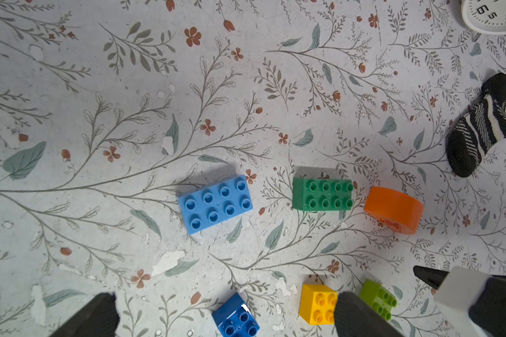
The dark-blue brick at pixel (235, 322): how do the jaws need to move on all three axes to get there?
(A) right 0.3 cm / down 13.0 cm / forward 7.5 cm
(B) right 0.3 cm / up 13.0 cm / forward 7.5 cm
(A)
